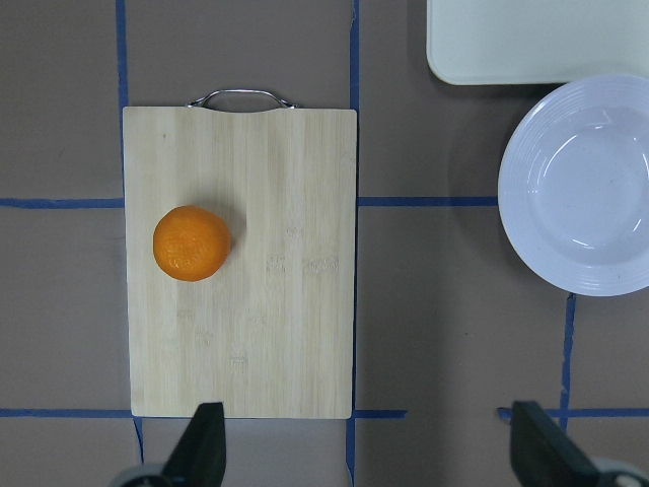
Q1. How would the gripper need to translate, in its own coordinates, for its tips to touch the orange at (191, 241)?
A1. 13.9 cm left, 3.0 cm up and 27.5 cm forward, gripper frame.

